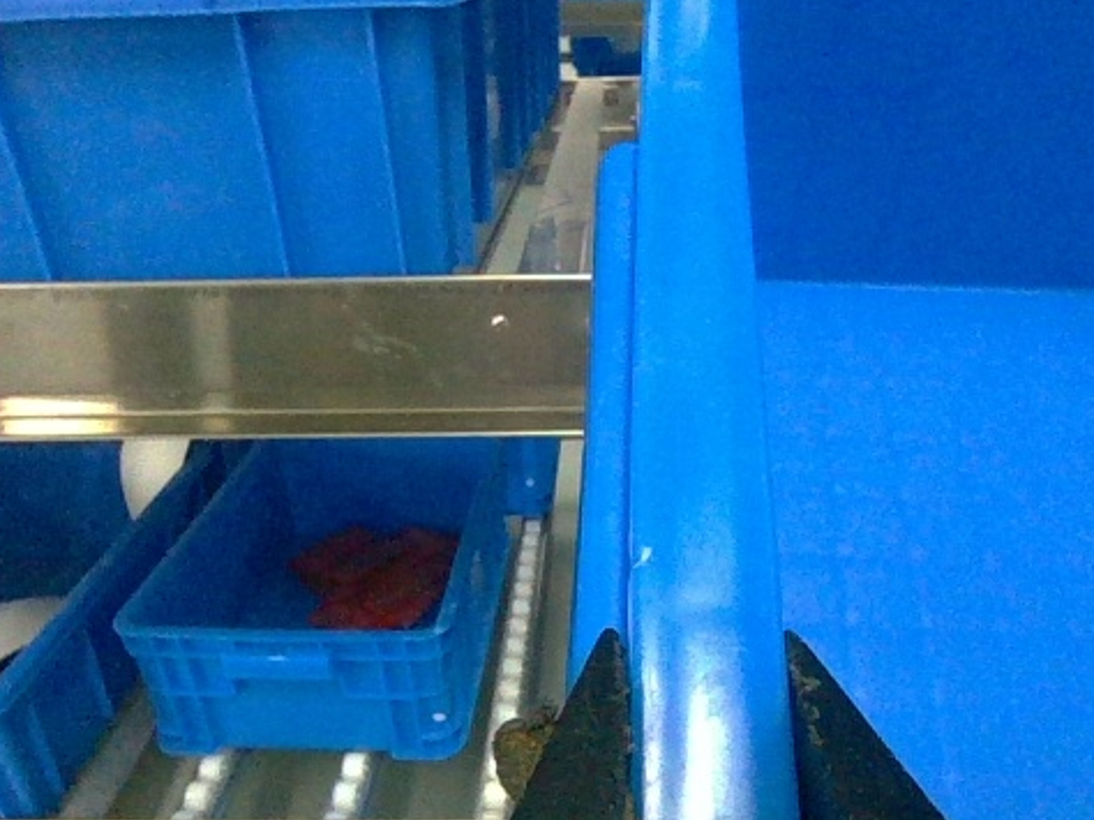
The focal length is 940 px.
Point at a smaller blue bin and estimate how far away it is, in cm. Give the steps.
Pixel: (222, 643)
Edges: (135, 600), (499, 600)
Size in the image = 499 - 135 = 364 px
Real size ~ 36.2 cm
Depth = focal length * real size / size in the image = 940 * 36.2 / 364 = 93.5 cm
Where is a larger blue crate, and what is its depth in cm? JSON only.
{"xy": [38, 726], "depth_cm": 83.1}
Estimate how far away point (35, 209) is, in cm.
51.6
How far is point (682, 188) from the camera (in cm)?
12.8
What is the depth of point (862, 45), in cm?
23.7
